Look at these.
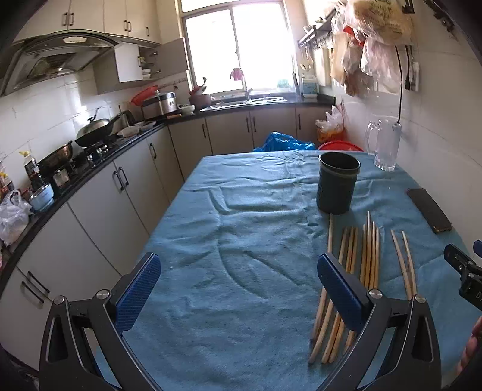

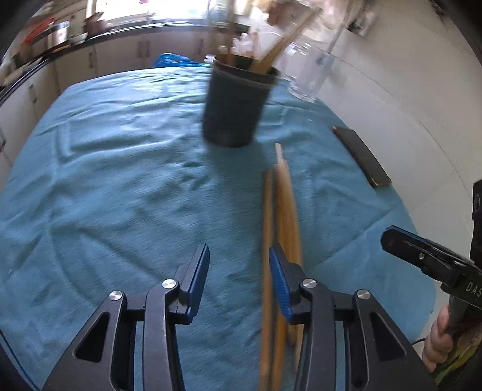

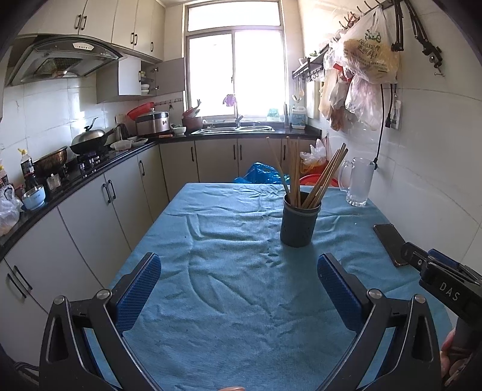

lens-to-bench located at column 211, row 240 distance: 42 centimetres
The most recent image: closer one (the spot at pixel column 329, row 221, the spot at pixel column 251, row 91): The spot at pixel column 329, row 221
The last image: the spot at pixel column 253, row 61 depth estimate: 165 centimetres
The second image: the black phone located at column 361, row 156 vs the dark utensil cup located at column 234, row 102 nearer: The dark utensil cup
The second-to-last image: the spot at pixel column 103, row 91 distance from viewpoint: 25 centimetres
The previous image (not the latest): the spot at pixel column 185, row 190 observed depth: 17 centimetres
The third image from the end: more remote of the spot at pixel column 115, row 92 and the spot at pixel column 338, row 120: The spot at pixel column 115, row 92
